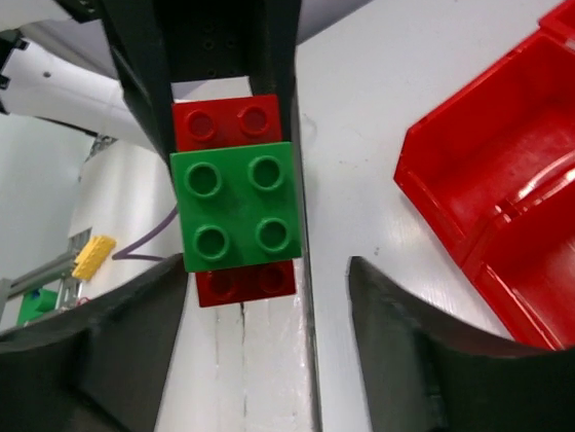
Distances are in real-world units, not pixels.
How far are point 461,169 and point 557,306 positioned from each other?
156 mm

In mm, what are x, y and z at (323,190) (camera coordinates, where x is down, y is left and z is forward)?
(-32, -46, 514)

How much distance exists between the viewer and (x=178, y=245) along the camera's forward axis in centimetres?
64.7

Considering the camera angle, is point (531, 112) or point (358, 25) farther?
point (358, 25)

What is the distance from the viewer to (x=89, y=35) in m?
0.634

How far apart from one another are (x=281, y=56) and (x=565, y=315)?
311 mm

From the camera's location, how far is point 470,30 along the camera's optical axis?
47.4 cm

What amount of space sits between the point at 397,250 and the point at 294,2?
1.071ft

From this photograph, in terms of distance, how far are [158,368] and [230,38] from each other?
0.136 meters

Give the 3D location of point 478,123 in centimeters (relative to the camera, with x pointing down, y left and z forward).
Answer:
(-8.8, -18.3, 38.6)

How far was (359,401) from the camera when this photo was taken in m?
0.385

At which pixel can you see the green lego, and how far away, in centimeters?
[237, 205], 10.8 centimeters

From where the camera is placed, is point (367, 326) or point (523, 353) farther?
point (367, 326)

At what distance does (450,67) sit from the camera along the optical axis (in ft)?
1.549

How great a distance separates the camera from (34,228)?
2116mm

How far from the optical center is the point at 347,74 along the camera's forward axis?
0.568m

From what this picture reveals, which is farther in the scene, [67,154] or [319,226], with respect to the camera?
[67,154]

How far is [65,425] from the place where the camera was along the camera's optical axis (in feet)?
0.224
